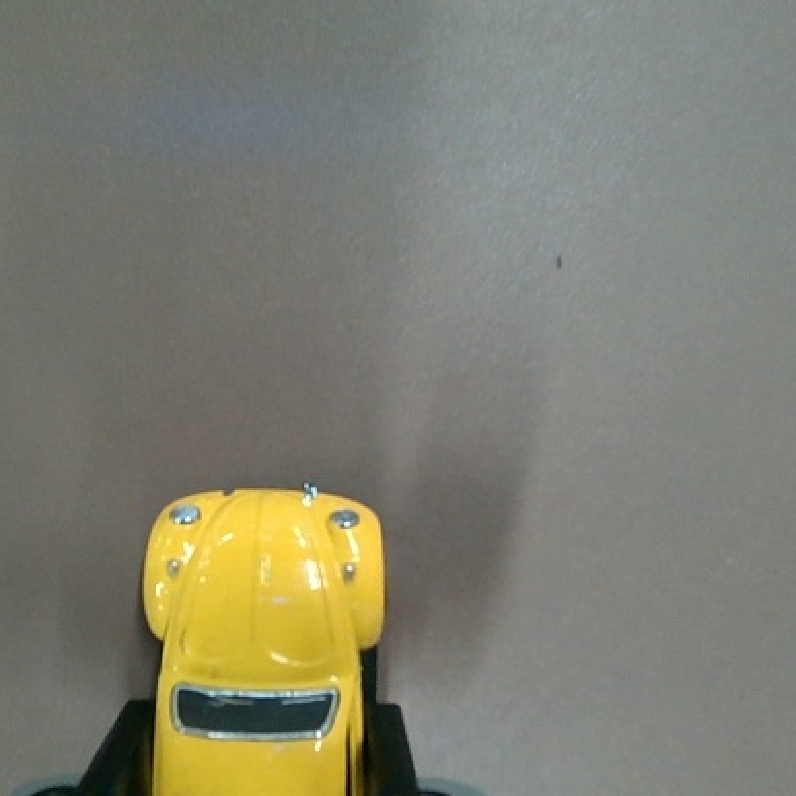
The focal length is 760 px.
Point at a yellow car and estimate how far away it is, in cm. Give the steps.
Pixel: (261, 578)
Opposite edges: (156, 709), (362, 709)
Size in the image = 362 − 156 = 206 px
Physical size ≈ 3.6 cm
Distance from the camera = focal length × physical size / size in the image = 760 × 3.6 / 206 = 13.3 cm
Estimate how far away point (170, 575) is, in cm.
13.8
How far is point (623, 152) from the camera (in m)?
0.154
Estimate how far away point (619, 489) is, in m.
0.158
